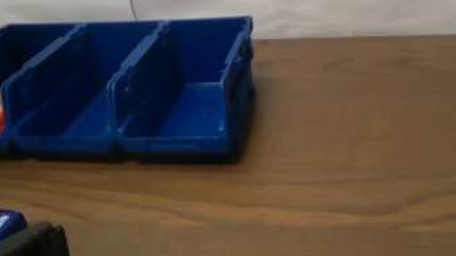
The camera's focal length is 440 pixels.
Q1. What's the depth of the blue tray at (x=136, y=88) in this frame? I need it in mm.
A1. 404

Q2. My fingers vs the blue tray: how far apart, left to right? I need it in mm.
A2. 134 to the left

